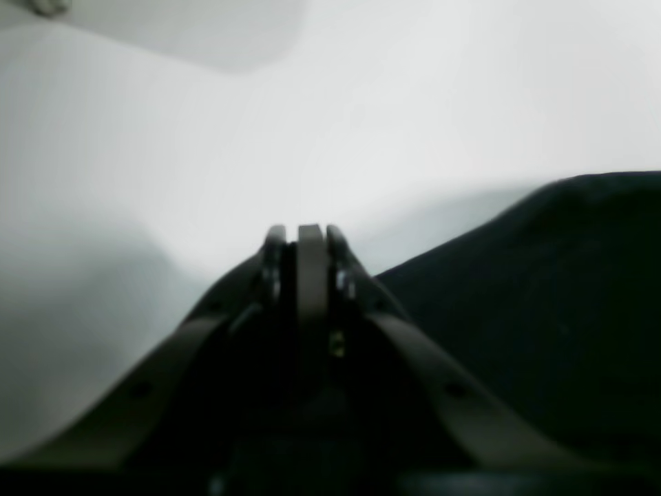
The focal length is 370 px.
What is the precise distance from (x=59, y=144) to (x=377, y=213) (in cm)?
21.1

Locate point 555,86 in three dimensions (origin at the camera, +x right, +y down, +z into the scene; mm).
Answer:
(136, -98, 239)

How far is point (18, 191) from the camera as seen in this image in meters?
0.223

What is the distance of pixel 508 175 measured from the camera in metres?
0.223

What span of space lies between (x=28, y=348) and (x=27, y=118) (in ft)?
0.510

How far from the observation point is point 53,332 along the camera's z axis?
0.200 metres

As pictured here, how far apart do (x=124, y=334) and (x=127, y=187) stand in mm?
90

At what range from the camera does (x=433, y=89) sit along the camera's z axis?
240 mm

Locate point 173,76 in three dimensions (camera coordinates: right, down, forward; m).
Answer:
(-0.106, -0.116, 0.245)

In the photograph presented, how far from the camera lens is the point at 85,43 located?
0.254m

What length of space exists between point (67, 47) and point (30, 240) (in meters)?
0.145

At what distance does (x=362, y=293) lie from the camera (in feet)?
0.296

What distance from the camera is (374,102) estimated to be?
237 mm

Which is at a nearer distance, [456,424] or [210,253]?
[456,424]

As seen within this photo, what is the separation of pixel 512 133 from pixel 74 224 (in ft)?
0.885

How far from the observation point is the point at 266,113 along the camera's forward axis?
0.237 meters

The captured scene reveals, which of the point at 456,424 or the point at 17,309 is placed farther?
the point at 17,309

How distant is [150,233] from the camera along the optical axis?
8.49 inches

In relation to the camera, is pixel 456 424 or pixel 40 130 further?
pixel 40 130

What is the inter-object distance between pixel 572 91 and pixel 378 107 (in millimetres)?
117

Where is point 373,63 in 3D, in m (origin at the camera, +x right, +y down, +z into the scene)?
(0.027, -0.119, 0.246)
